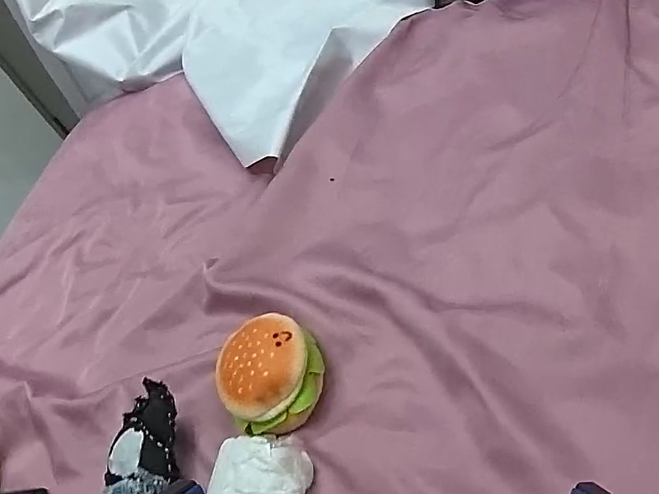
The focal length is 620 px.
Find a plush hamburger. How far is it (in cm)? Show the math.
Location: (269, 370)
Opposite edges: (226, 409), (315, 342)
Size in the image = √((315 − 226)² + (409 − 342)²) = 111 px
Real size ≈ 4.9 cm
Distance = focal length × real size ÷ size in the image = 620 × 4.9 ÷ 111 = 27.4 cm
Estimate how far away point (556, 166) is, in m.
0.284
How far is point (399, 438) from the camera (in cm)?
24.1
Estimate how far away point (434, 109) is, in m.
0.348
